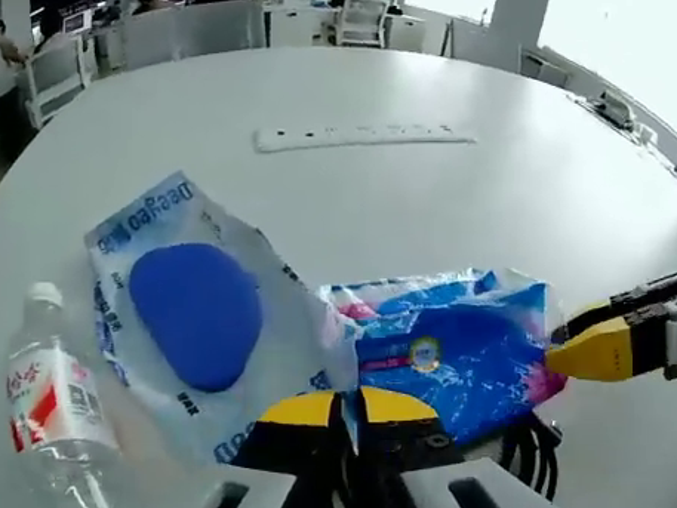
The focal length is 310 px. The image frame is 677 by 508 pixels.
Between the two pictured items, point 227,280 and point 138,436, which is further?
point 227,280

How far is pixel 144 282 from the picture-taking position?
175mm

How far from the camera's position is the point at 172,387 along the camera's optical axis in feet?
0.46

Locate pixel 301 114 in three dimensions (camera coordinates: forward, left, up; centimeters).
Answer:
(38.4, 5.0, 18.4)

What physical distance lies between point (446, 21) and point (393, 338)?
3.80m

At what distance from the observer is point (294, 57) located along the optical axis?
0.63 m

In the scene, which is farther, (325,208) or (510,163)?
(510,163)

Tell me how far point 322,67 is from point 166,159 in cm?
42.5

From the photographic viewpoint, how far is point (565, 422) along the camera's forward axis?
14.1 cm

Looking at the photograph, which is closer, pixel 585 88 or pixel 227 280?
pixel 227 280

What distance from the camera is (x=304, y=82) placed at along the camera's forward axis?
0.48m

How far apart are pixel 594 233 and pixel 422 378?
0.32 metres

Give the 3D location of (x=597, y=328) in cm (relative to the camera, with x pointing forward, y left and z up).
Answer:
(11.0, -12.6, -3.7)

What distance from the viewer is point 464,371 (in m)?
0.14

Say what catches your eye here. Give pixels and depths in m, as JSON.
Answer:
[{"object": "blue tissue pack", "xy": [465, 366], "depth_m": 0.140}, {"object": "round white tabletop", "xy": [488, 181], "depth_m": 0.317}]

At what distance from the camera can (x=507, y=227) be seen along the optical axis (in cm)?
26.5

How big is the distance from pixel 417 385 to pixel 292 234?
143mm

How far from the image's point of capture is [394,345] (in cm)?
13.8
